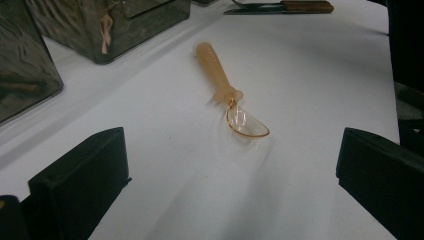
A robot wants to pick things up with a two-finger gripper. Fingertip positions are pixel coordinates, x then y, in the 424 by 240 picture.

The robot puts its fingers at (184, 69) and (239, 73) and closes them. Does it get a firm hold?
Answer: Yes

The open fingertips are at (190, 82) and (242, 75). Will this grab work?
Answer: Yes

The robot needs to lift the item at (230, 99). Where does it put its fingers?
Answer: [[197, 77], [232, 72]]

